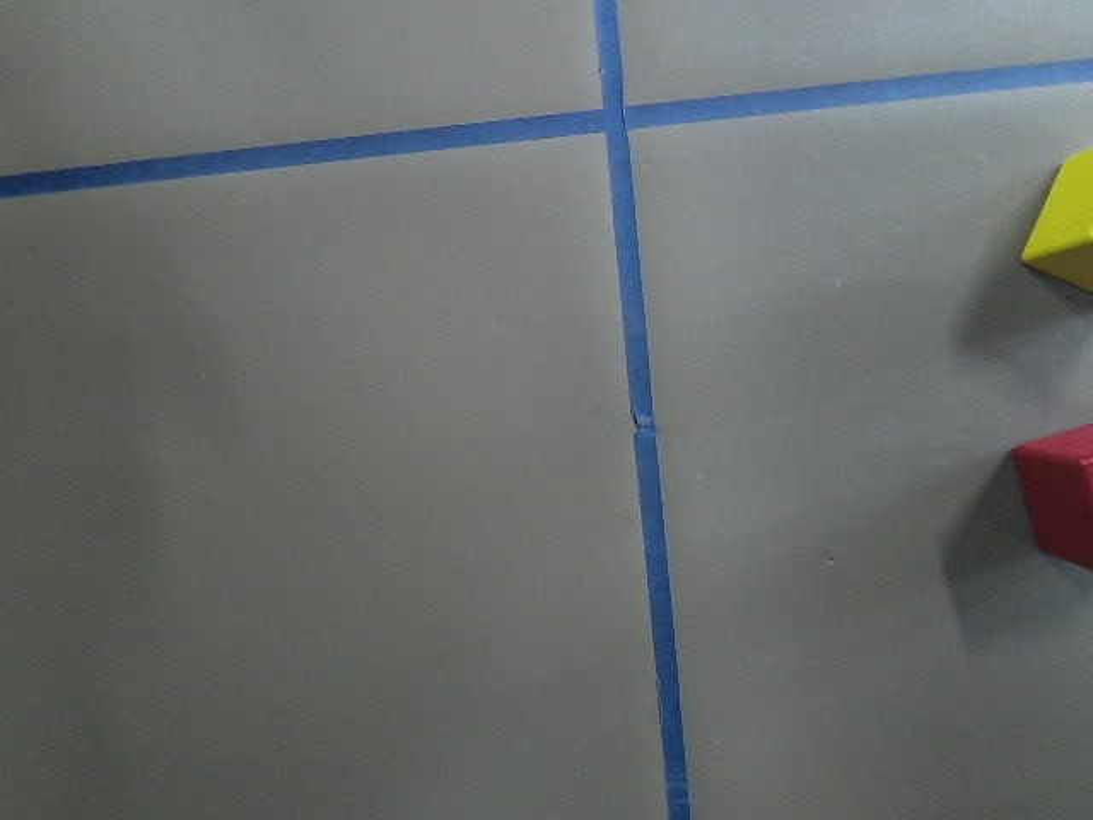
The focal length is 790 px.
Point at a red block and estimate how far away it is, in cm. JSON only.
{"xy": [1056, 462], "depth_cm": 31.6}
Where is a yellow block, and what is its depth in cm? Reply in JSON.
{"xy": [1061, 243], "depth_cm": 31.5}
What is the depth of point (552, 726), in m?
0.360
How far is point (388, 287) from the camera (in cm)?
35.2
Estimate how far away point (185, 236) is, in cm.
35.4
